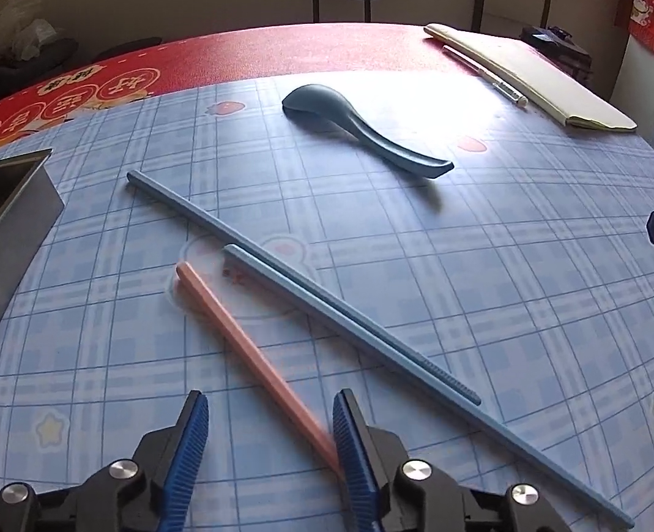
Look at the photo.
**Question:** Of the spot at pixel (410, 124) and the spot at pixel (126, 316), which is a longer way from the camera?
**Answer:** the spot at pixel (410, 124)

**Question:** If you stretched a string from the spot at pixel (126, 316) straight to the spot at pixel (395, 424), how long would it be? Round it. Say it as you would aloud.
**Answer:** twelve centimetres

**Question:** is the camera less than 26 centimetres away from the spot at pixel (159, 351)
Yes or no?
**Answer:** yes

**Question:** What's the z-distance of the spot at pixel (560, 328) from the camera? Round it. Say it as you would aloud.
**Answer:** fifteen centimetres

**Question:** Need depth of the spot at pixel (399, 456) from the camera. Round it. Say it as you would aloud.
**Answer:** nine centimetres

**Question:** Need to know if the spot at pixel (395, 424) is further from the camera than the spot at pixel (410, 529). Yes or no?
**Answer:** yes

